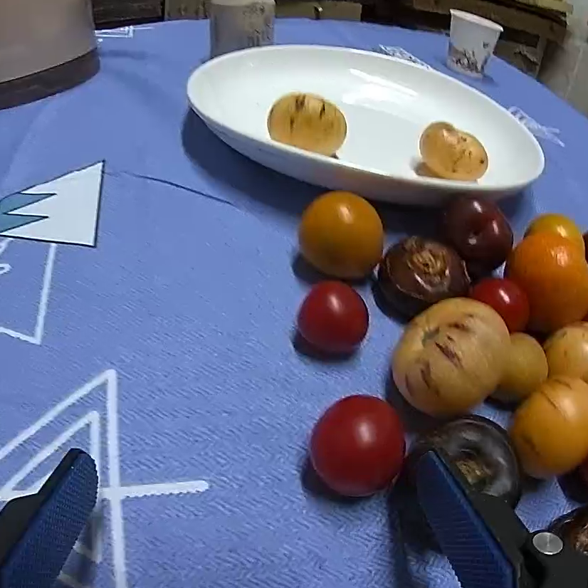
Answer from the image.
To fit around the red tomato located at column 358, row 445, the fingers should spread 30 mm.
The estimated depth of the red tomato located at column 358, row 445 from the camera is 121 mm.
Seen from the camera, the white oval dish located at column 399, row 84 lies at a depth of 345 mm.
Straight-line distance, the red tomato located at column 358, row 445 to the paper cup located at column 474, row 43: 558 mm.
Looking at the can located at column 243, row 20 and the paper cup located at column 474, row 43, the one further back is the paper cup.
